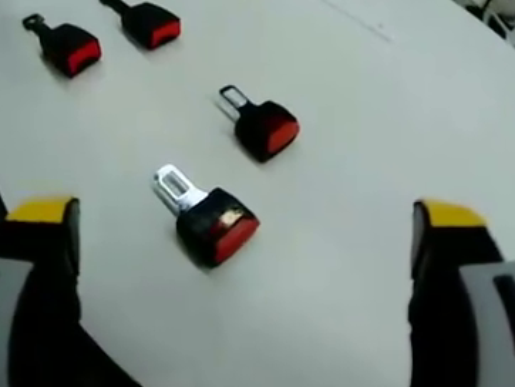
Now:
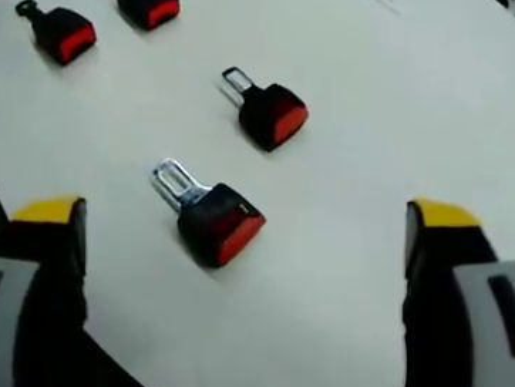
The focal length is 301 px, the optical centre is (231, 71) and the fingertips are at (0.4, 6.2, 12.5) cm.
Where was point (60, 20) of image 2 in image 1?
[67, 36]
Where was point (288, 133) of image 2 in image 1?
[281, 145]
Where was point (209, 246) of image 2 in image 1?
[206, 247]
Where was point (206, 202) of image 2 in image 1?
[204, 206]
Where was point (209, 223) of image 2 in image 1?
[206, 225]
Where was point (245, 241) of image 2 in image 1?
[240, 242]
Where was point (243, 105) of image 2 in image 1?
[239, 120]
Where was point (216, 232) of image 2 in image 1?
[213, 234]
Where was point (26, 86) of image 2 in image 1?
[32, 95]
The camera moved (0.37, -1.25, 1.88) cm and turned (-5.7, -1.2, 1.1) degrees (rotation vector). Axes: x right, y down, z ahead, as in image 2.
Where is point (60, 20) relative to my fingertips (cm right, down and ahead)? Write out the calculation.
Match in image 1: (67, 36)
Lens distortion: too large to triangulate
Depth by eye: about 27.4 cm
Right of the camera: about -17.8 cm
Down from the camera: about -5.3 cm
From the fingertips = (right, down, depth) - fingertips = (-17.8, -5.3, 27.4) - (0.4, 6.2, 12.5) = (-18.2, -11.5, 14.9) cm
Between the fingers? no
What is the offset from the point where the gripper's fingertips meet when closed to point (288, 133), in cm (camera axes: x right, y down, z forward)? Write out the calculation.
Match in image 1: (281, 145)
Lens distortion: too large to triangulate
Depth by eye: about 24.9 cm
Right of the camera = (x - centre x) * depth / focal length = (288 - 231) * 24.9 / 301 = 4.7 cm
Down from the camera = (y - centre y) * depth / focal length = (133 - 71) * 24.9 / 301 = 5.1 cm
From the fingertips = (right, down, depth) - fingertips = (4.7, 5.1, 24.9) - (0.4, 6.2, 12.5) = (4.3, -1.1, 12.4) cm
Between the fingers? no
